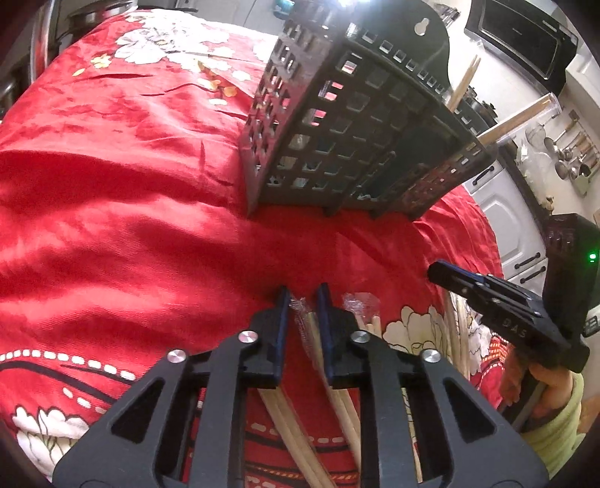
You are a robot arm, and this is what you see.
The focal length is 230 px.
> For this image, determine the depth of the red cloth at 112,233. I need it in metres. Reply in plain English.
The red cloth at 112,233 lies at roughly 0.084 m from the camera.
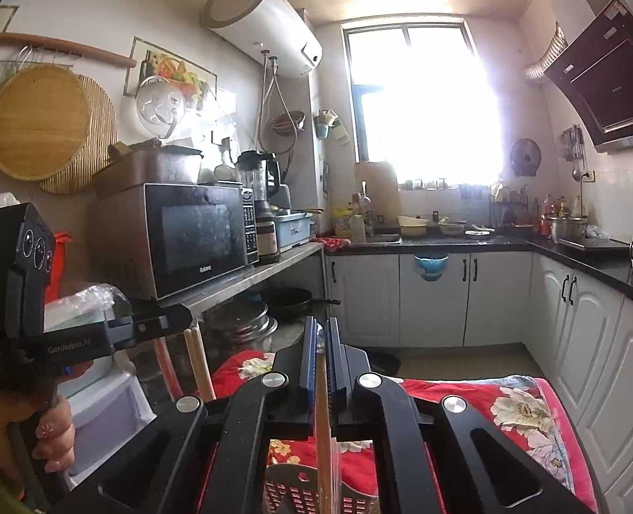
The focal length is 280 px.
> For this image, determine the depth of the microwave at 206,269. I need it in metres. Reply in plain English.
The microwave at 206,269 lies at roughly 0.695 m from the camera.
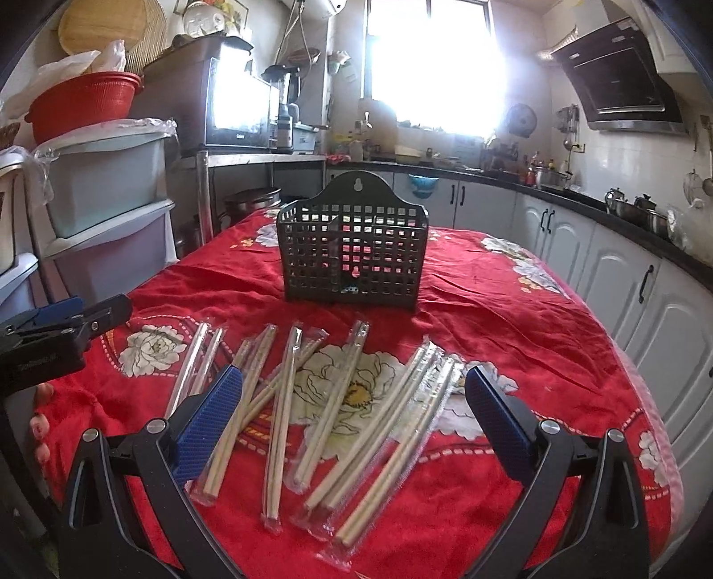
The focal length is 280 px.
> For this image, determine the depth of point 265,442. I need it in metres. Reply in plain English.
Point 265,442 lies at roughly 0.169 m from the camera.
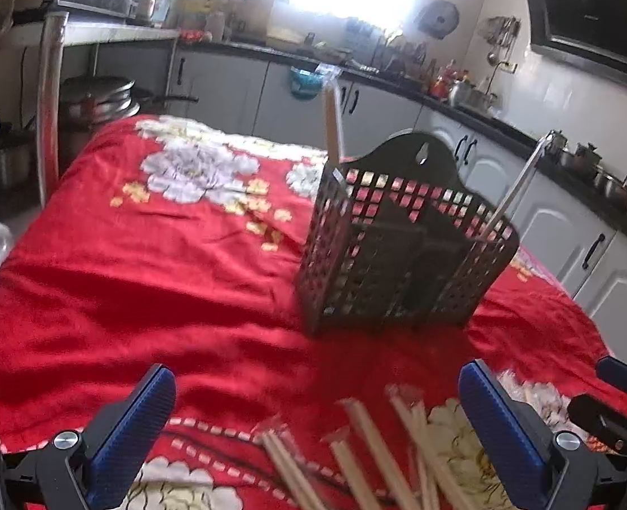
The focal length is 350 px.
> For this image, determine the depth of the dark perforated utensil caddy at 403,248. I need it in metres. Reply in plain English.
The dark perforated utensil caddy at 403,248 lies at roughly 0.248 m from the camera.
